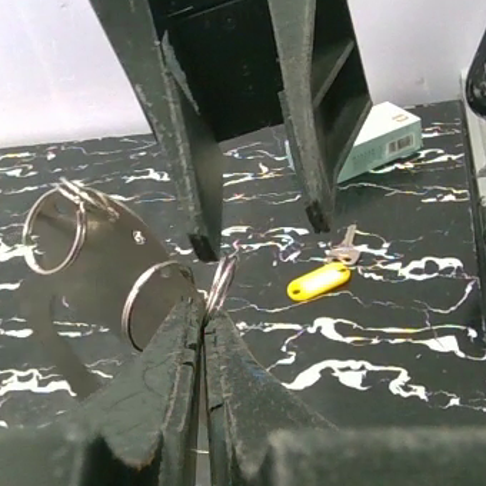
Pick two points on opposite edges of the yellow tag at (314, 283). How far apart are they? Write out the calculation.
Actual size ≈ 5.0 cm
Endpoints: (289, 297), (347, 267)
Apparent size = √((347 − 289)² + (297 − 267)²) = 65 px
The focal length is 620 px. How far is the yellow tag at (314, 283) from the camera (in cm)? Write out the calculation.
Depth = focal length × actual size ÷ apparent size = 620 × 5.0 ÷ 65 = 47.7 cm
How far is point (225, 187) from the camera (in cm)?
60.7
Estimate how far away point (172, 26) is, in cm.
20.5
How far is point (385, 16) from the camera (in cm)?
67.0
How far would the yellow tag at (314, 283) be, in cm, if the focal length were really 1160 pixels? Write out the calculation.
Depth = focal length × actual size ÷ apparent size = 1160 × 5.0 ÷ 65 = 89.2 cm
